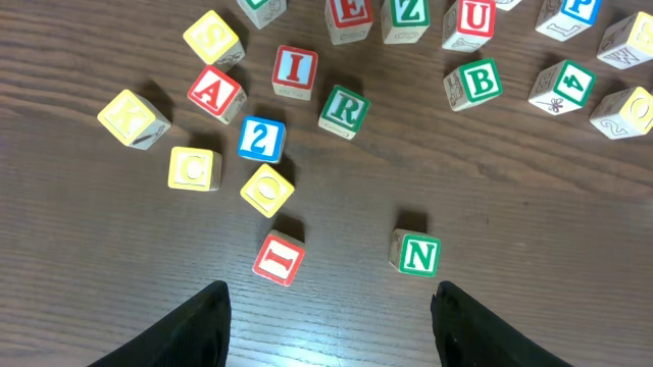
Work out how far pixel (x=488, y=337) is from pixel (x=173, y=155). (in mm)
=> 230 millimeters
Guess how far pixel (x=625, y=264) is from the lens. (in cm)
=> 29.7 centimeters
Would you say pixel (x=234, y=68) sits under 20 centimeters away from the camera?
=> No
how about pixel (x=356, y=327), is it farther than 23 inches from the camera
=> No
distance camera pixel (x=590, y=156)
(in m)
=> 0.296 meters
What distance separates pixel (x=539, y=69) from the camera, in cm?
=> 29.2 centimeters
